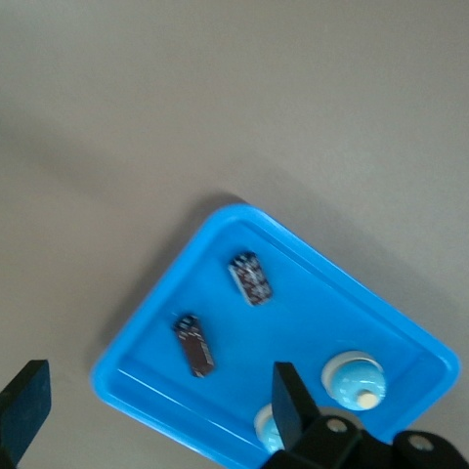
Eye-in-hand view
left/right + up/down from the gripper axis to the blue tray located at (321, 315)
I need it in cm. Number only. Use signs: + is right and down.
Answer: (15.6, 4.0)
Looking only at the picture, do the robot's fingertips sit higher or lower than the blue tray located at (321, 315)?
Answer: lower
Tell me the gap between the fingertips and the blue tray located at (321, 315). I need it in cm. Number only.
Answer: 28.6
